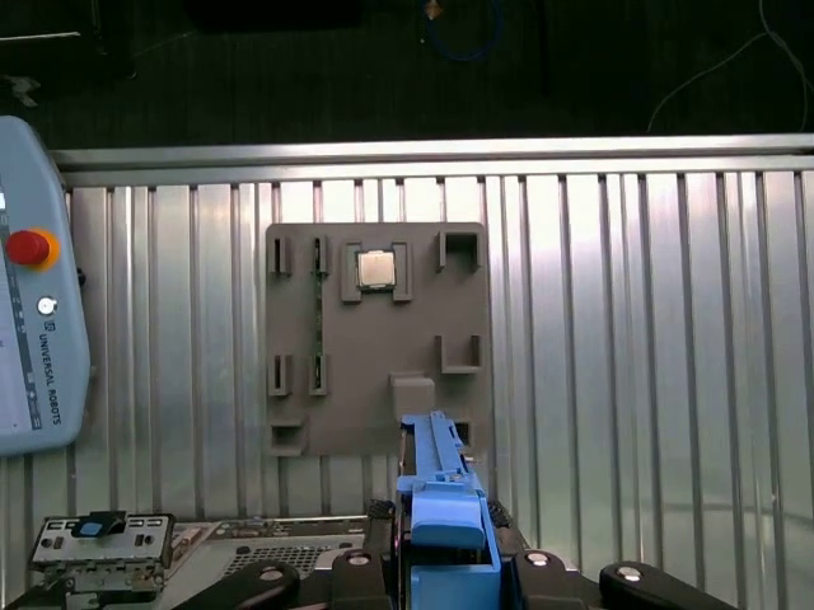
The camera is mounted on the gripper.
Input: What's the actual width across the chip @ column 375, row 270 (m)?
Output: 0.034
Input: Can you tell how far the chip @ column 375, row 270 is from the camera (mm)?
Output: 460
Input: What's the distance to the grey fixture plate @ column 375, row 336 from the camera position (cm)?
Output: 46.8
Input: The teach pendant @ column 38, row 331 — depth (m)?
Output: 0.433
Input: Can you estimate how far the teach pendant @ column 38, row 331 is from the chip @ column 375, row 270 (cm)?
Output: 29.9
